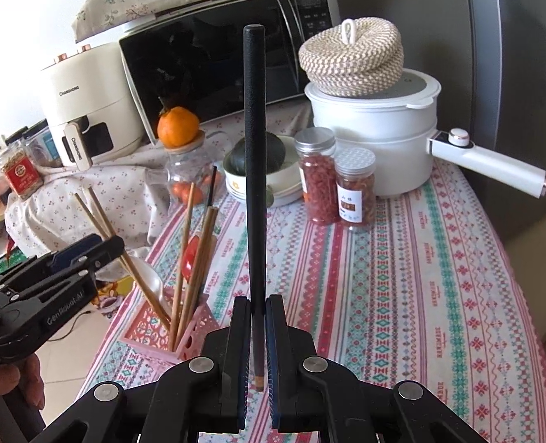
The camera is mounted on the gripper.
**Question:** In three-dimensional space, how far apart are the black chopstick near <255, 159> and the spot at <395, 234>?
**Answer:** The distance is about 40.4 centimeters.

**Question:** what depth is the black chopstick near <255, 159> at
**Answer:** I'd estimate 9.2 centimeters.

**Question:** which of the spot at <185, 81> and the spot at <490, 45> does the camera see from farther away
**Answer:** The spot at <185, 81> is more distant.

**Question:** Estimate the distance that separates the spot at <386, 264> and the spot at <438, 60>.
**Answer:** Best guess: 46.7 centimeters.

**Question:** Say which is nearer to the lens: the spot at <481, 315> or the spot at <438, 60>.
**Answer:** The spot at <481, 315> is the nearer one.

**Question:** What's the distance to the spot at <355, 154> from the camera position?
**Answer:** Roughly 41.4 centimeters from the viewpoint.

**Question:** Does the spot at <395, 234> lie beyond 30 centimeters of the camera? Yes or no?
**Answer:** Yes.

**Question:** Checking: how far is the spot at <386, 264> from my camera right now?
**Answer:** Maybe 40.5 centimeters.

